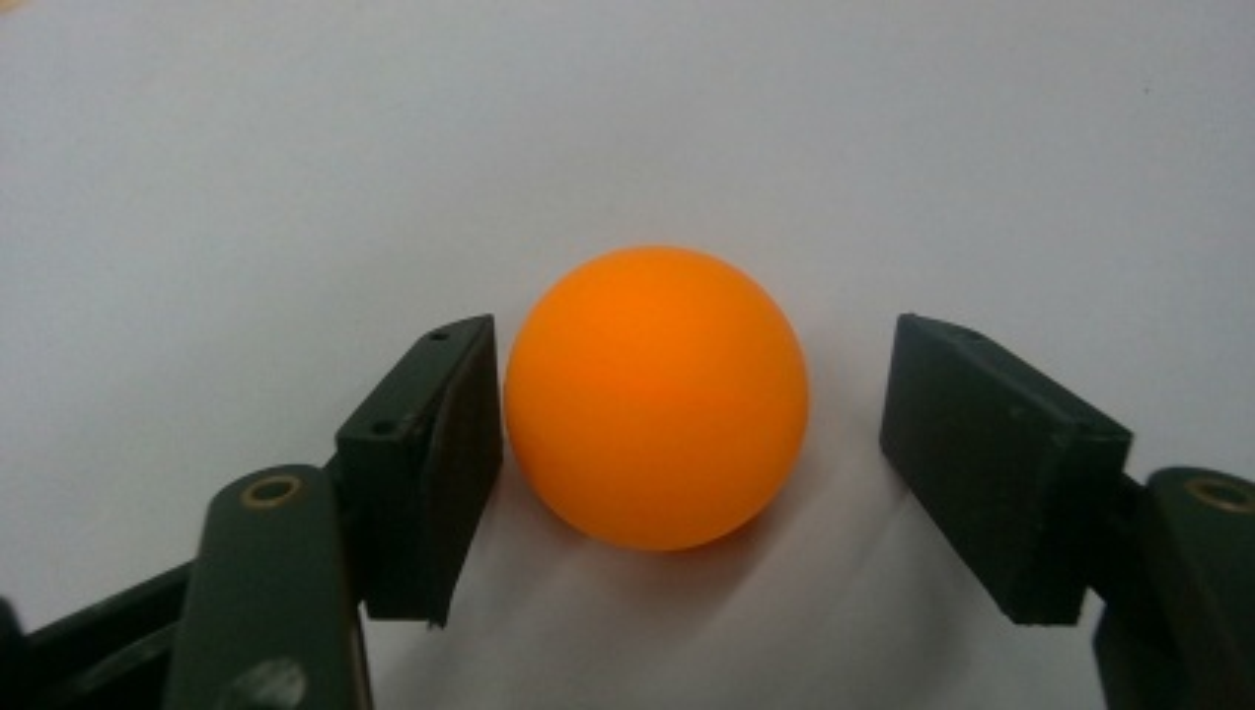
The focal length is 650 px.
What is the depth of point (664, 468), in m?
0.074
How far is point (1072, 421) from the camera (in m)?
0.060
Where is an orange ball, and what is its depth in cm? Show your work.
Position in the image: (658, 397)
Edges: (504, 399), (809, 399)
Size in pixels = 809 - 504 = 305 px
Real size: about 3.7 cm
Distance from the camera = focal length * real size / size in pixels = 650 * 3.7 / 305 = 7.9 cm
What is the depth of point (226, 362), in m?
0.114
